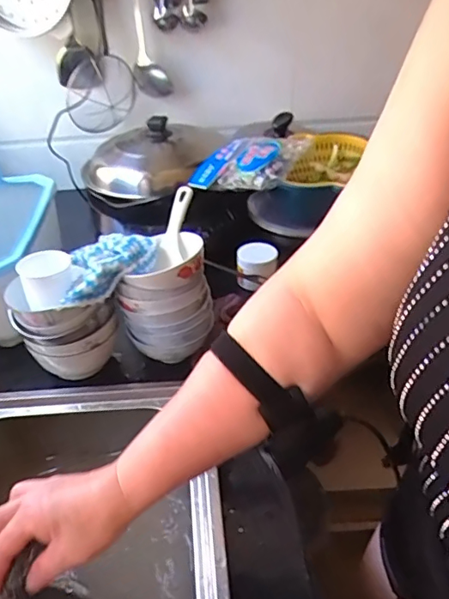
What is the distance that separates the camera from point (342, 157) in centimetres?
109.9

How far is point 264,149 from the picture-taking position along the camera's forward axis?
92.8 centimetres

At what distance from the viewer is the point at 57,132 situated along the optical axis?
125.1 centimetres

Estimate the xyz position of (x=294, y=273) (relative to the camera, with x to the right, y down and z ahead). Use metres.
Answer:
(0.051, -0.019, 0.382)

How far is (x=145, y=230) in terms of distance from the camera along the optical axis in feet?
3.245

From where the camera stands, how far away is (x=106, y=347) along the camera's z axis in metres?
0.702

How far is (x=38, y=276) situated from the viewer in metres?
0.632

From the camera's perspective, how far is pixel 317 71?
3.888ft

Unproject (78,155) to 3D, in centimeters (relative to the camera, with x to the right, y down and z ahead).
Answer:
(-36.3, -35.4, 124.8)

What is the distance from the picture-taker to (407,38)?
1.151 metres

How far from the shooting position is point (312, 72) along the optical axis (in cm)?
118.6

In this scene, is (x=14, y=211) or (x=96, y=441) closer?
(x=96, y=441)

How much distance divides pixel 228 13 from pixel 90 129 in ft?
1.319

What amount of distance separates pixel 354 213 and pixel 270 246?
0.604m

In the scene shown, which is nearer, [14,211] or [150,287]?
[150,287]

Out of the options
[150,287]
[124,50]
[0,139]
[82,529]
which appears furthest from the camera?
[0,139]

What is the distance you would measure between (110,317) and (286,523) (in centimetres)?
35.6

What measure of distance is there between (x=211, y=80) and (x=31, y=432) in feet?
2.809

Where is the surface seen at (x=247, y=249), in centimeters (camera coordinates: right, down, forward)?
(3.9, -8.9, 92.0)

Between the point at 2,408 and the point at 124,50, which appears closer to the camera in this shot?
the point at 2,408

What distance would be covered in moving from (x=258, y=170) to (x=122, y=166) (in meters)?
0.320

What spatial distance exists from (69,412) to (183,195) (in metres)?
0.355

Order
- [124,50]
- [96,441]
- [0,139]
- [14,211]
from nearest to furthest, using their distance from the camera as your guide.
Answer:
[96,441], [14,211], [124,50], [0,139]
